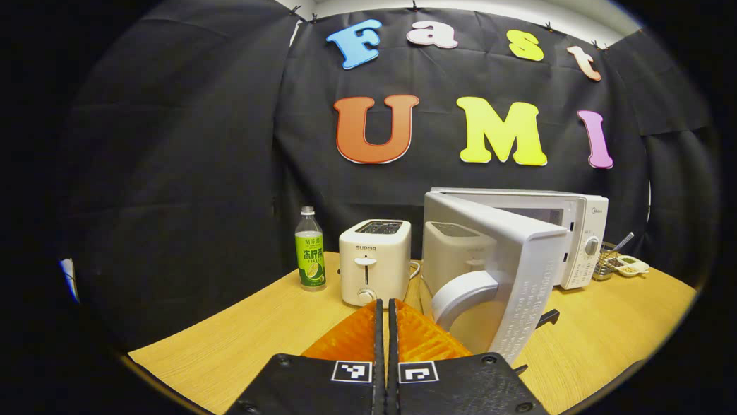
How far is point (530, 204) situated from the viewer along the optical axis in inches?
13.25

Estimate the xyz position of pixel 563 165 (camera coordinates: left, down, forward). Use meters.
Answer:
(-0.709, -0.177, 0.584)

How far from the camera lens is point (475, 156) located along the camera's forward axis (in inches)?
26.64

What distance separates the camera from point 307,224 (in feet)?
1.461

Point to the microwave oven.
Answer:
(565, 230)

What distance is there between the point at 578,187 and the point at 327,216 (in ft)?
3.138

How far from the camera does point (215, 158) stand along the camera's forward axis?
0.601 metres

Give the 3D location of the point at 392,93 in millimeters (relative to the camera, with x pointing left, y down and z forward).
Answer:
(-78, -467, 719)

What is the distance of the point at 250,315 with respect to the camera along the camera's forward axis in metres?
0.320

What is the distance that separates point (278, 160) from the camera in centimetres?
79.3

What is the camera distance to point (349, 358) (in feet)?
0.256

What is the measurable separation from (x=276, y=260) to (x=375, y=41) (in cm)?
109.8

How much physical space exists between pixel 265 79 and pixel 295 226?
0.672 m

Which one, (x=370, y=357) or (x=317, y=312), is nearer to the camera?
(x=370, y=357)

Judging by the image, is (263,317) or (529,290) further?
(263,317)

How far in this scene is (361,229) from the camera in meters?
0.451

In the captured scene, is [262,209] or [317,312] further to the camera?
[262,209]

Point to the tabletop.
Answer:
[607, 343]

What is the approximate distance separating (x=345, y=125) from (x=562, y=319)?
0.865 m
